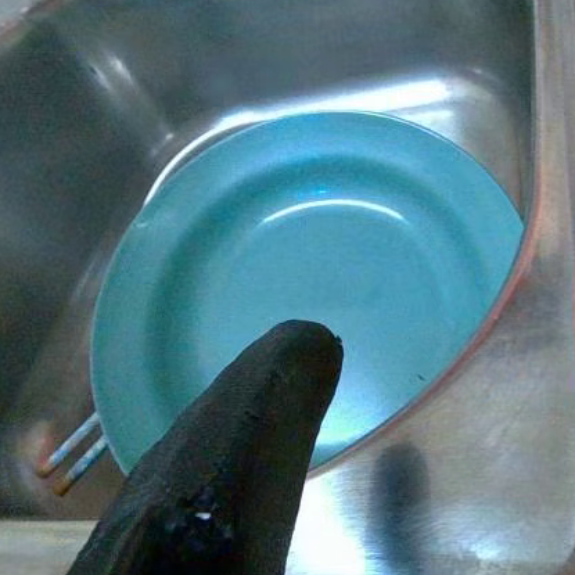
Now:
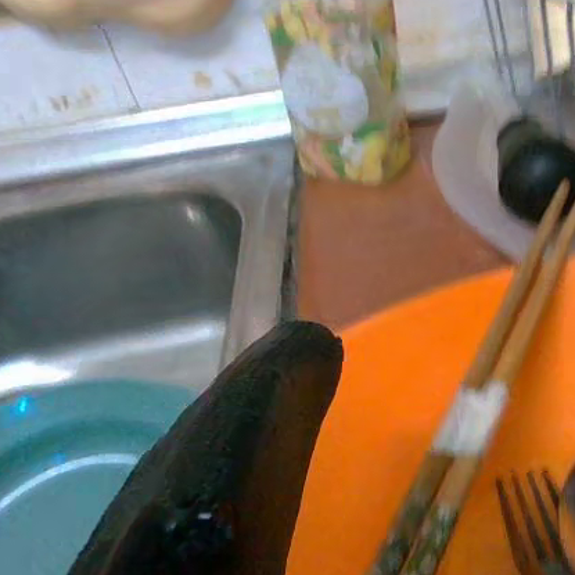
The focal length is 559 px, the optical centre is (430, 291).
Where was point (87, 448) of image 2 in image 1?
[342, 187]
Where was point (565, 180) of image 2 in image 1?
out of view
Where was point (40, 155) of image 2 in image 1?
out of view
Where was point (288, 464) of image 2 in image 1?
on the gripper
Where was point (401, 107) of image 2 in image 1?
out of view
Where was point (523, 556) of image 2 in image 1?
out of view
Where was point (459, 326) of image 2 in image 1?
out of view
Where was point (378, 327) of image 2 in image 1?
out of view
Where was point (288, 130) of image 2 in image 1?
out of view
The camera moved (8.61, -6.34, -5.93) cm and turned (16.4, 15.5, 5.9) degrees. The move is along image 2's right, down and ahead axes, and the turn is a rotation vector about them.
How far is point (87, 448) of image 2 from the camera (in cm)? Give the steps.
Same point in image 1: (342, 187)
Lens distortion: small
Corrected for the turn = (342, 187) rotated by (-16.4, -15.5, -5.9) degrees = (174, 366)
Parallax in x = 174 - 87 = 87 px
Pixels from centre = 174 - 430 = -256 px
Depth = (focal length * move right - pixels from centre * move ahead) / parallax = (559 * 8.61 - (-256) * (-5.93)) / 87 = (4812.99 - 1518.08) / 87 = 3294.91 / 87 = 37.9 cm
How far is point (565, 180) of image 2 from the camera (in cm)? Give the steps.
Same point in image 1: out of view, so can't triangulate
Depth by eye: about 27.7 cm
